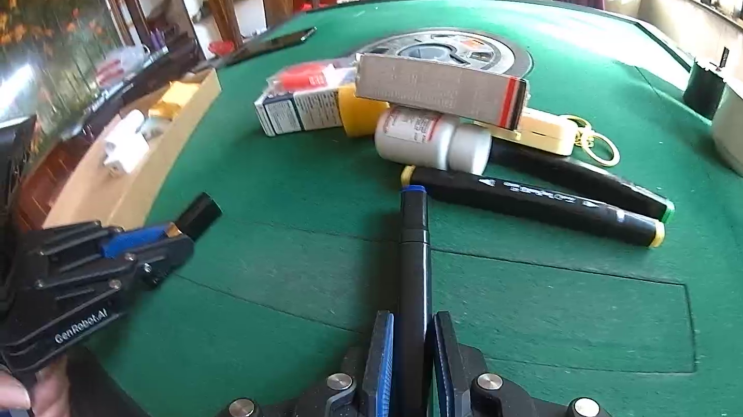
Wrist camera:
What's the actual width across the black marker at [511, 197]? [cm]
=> From the image, the width of the black marker at [511, 197] is estimated at 1.6 cm.
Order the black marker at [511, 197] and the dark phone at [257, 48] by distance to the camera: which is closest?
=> Of the black marker at [511, 197] and the dark phone at [257, 48], the lower depth value goes to the black marker.
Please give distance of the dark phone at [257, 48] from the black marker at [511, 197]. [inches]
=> In the real scene, the dark phone at [257, 48] and the black marker at [511, 197] are separated by 21.2 in, point to point.
